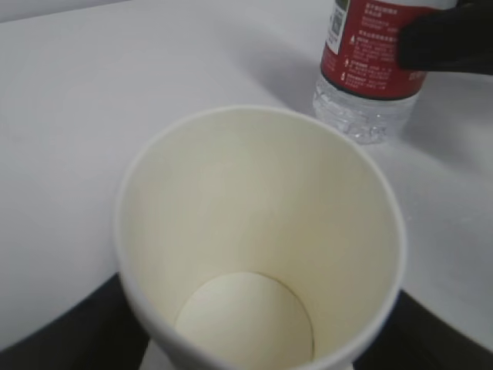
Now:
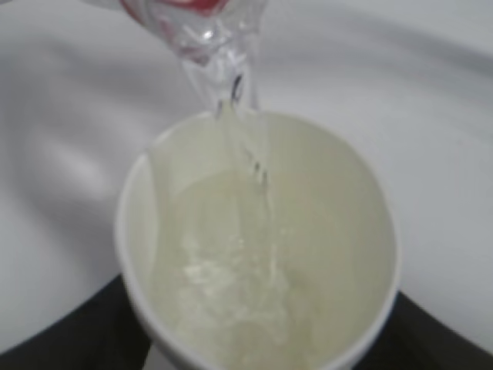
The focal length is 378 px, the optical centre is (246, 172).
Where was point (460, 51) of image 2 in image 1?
out of view
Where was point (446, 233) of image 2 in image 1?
out of view
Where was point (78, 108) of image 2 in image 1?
[253, 72]
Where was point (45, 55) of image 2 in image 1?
[231, 29]
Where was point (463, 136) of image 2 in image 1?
out of view
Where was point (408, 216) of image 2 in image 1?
out of view
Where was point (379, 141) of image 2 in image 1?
out of view
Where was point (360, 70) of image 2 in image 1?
out of view
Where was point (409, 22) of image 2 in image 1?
out of view
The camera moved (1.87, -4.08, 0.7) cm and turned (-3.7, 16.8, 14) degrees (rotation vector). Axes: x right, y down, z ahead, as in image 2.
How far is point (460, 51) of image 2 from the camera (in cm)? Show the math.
Same point in image 1: out of view, so can't triangulate
Depth ~ 39.1 cm
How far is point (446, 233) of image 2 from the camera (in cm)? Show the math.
Same point in image 1: out of view, so can't triangulate
Depth ~ 21.8 cm
